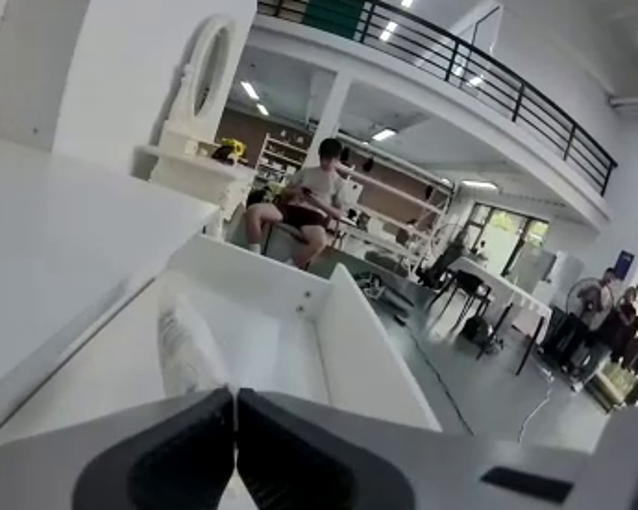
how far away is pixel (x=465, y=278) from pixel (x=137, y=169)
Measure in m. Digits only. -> 3.82
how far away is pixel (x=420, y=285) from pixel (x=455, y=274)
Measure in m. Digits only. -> 0.90
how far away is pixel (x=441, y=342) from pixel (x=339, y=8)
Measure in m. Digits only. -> 4.37
